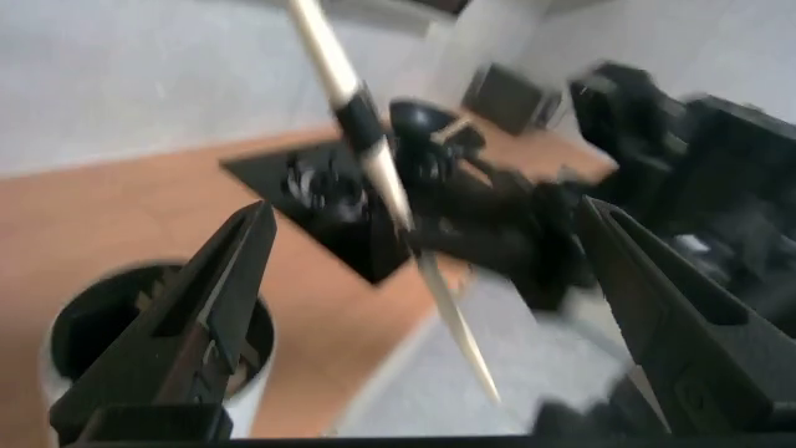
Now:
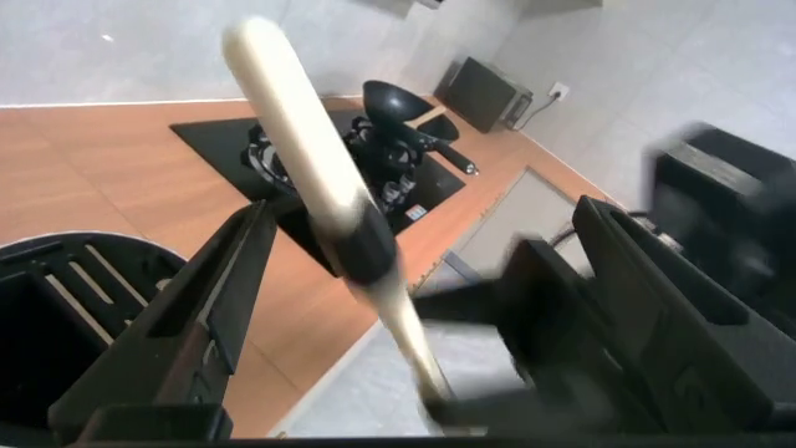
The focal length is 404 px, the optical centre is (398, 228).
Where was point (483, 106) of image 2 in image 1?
[509, 110]
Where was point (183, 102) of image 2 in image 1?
[227, 140]
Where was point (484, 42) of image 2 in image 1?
[507, 46]
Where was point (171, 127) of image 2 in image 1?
[221, 162]
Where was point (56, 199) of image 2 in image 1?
[129, 237]
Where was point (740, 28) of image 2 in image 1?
out of view
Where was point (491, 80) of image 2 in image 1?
[518, 83]
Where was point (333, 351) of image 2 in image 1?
[377, 358]
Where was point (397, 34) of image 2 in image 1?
[419, 52]
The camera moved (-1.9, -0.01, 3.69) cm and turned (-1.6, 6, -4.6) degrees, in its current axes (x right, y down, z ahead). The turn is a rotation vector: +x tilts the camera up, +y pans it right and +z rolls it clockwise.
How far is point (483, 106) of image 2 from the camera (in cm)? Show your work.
Same point in image 1: (509, 110)
Lens distortion: small
Without the rotation = (509, 110) rotated by (1.6, -6, 4.6) degrees = (475, 108)
Disparity in x = 475 − 483 = -8 px, too small to triangulate
Depth by eye ≈ 200.4 cm
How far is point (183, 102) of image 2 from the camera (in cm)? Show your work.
Same point in image 1: (227, 140)
Lens distortion: small
Without the rotation = (227, 140) rotated by (1.6, -6, 4.6) degrees = (182, 107)
Disparity in y = 107 − 102 = 5 px, too small to triangulate
Depth by eye ≈ 81.8 cm
